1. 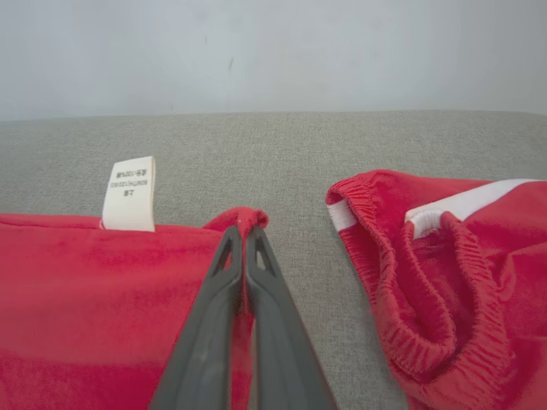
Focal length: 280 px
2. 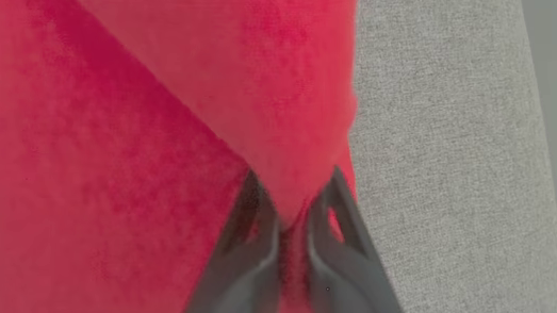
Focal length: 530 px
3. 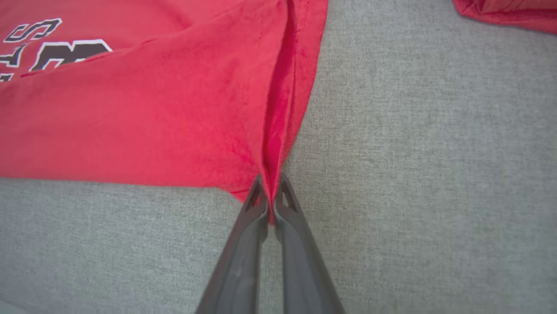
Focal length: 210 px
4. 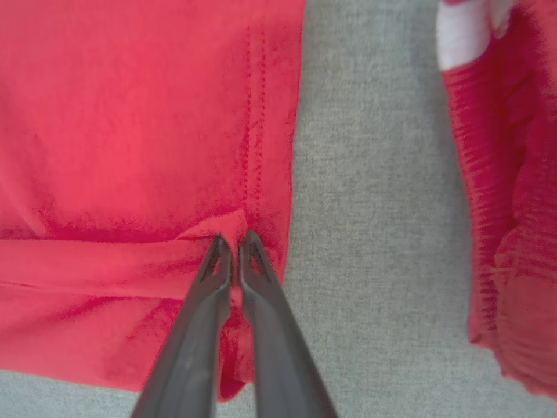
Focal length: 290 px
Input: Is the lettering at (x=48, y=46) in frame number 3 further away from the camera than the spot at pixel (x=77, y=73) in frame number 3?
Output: Yes
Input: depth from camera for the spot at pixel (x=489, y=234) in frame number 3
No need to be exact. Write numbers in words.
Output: Eighty-eight millimetres
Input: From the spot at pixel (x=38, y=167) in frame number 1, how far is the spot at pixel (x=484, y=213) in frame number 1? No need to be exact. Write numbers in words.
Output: Three hundred forty-seven millimetres
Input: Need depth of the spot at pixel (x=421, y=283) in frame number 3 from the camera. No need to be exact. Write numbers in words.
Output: Eighty-nine millimetres
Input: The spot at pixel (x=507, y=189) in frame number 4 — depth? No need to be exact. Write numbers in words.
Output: Eighty-six millimetres
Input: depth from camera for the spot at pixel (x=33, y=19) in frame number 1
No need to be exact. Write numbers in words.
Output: Three hundred seventy-seven millimetres
